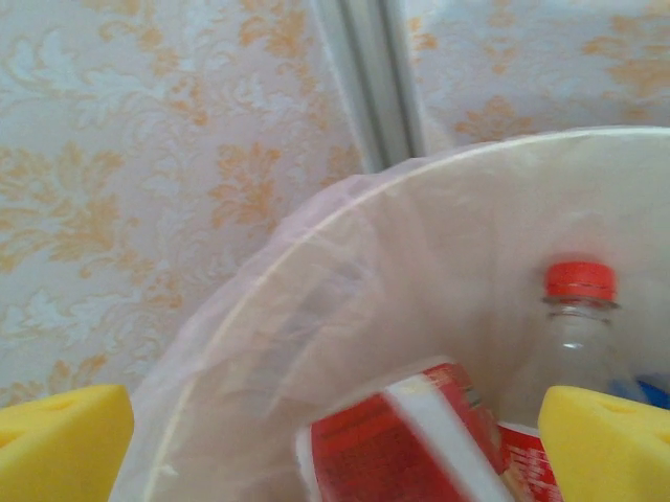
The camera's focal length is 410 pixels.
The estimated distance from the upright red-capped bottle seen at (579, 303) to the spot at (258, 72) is 19.5 cm.
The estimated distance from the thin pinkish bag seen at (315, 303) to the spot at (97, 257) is 9.5 cm.
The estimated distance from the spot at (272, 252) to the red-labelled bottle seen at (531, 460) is 13.7 cm.
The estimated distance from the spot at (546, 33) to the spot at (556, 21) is 0.7 cm.
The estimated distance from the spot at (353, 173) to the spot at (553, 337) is 17.8 cm.
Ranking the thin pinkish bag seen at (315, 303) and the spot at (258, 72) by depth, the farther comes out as the spot at (258, 72).
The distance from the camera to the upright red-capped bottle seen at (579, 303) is 19.1 cm.
